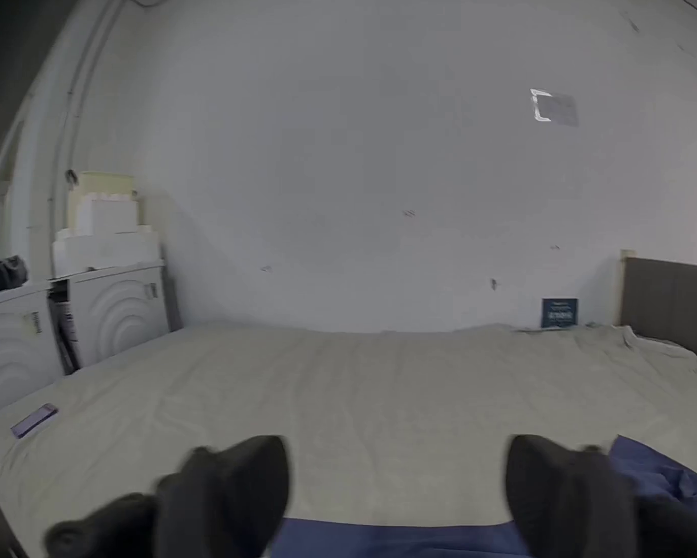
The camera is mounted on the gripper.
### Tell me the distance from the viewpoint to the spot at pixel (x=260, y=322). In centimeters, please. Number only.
133.4

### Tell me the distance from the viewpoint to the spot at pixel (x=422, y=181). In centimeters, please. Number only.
108.5

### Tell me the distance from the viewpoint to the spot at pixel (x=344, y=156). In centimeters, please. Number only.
115.2

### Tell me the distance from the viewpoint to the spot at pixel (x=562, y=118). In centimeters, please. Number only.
88.6

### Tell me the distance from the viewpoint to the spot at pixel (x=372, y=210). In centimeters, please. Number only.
114.8

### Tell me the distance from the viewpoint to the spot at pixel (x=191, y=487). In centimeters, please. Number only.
5.7

